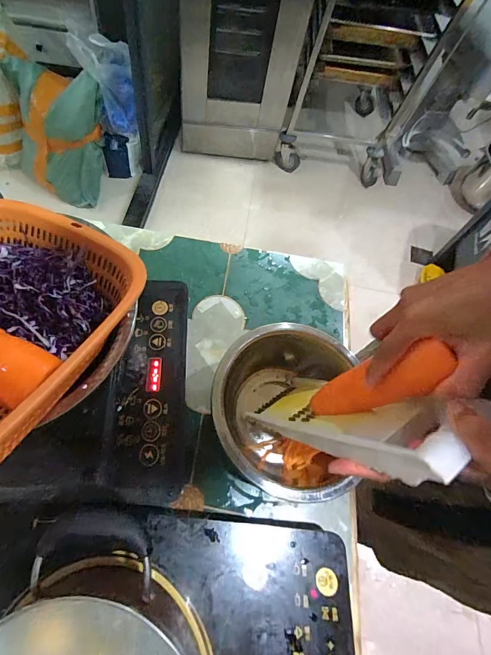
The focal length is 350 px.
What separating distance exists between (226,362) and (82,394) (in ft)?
0.583

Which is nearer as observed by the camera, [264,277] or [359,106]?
[264,277]

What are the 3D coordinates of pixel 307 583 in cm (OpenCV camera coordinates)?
(5.9, 26.0, 41.9)

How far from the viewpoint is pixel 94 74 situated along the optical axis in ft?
3.769

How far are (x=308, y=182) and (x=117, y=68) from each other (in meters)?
1.079

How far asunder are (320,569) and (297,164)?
5.774 feet

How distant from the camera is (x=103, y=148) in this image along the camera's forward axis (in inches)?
54.99

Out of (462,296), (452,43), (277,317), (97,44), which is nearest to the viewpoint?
(462,296)

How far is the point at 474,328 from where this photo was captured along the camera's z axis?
28.9 cm

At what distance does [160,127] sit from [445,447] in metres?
1.695

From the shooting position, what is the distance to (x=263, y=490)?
484 millimetres

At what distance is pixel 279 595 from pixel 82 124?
5.298 feet

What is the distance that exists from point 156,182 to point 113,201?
0.242 meters

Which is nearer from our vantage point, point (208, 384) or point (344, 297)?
point (208, 384)

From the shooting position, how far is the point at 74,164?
133.9cm

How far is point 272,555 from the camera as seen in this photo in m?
0.420

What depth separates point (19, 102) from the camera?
1.287 m

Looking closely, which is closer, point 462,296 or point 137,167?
point 462,296

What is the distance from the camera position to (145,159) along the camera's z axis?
5.127 feet

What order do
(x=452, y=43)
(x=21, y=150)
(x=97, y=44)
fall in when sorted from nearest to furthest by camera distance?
(x=97, y=44) → (x=452, y=43) → (x=21, y=150)

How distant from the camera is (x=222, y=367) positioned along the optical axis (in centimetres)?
44.4

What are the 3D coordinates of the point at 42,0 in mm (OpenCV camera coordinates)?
(-955, -1542, 1324)

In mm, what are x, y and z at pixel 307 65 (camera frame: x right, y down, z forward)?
(258, -1103, 1348)
